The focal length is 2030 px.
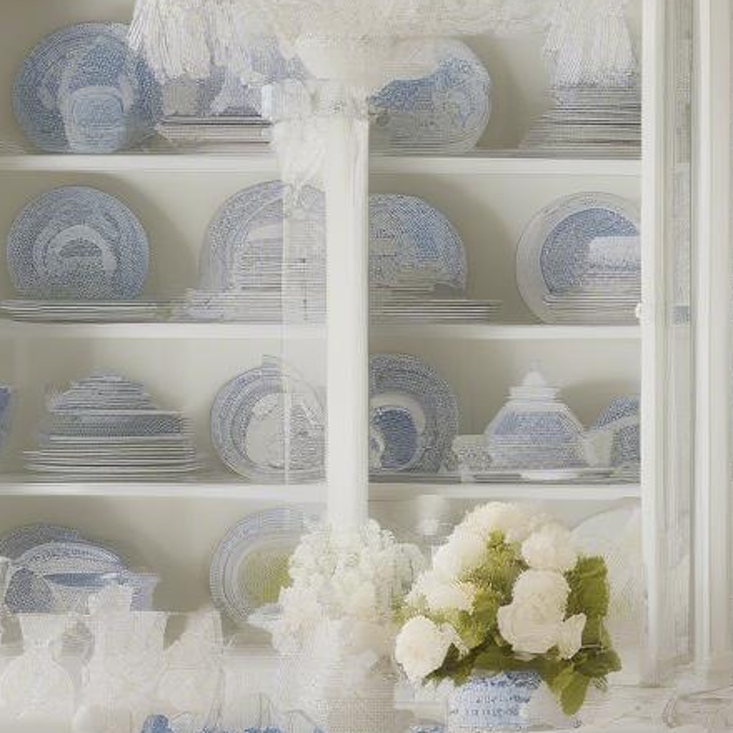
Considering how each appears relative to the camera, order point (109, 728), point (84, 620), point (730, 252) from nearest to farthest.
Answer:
point (109, 728) < point (84, 620) < point (730, 252)

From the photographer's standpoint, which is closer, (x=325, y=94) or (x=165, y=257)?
(x=325, y=94)

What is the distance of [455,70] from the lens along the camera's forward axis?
3644 mm

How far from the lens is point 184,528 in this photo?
12.0ft

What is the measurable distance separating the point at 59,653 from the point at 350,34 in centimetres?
87

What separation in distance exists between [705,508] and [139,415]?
1024 mm

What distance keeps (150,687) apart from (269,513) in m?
0.96

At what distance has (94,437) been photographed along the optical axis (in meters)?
3.65

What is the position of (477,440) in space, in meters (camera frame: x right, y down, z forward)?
(0.20, 0.13, 3.63)

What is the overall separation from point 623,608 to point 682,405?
0.77m

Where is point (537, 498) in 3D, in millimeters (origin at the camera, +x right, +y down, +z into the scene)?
(303, 235, 3587)

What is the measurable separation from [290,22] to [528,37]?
4.38ft

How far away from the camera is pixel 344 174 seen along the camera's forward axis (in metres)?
3.50

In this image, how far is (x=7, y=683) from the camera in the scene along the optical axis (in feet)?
8.45

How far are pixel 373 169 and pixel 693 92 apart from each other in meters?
0.58

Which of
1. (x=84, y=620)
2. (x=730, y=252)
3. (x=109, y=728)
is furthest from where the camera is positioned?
(x=730, y=252)

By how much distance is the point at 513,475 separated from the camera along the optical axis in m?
3.61

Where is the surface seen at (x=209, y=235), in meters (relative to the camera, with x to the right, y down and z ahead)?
(-0.28, -0.23, 3.68)

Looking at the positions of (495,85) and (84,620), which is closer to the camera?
(84,620)

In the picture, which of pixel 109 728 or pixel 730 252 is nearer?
pixel 109 728

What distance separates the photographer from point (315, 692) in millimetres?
2765

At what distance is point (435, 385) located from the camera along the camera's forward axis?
3.63m

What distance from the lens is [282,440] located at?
3.62m
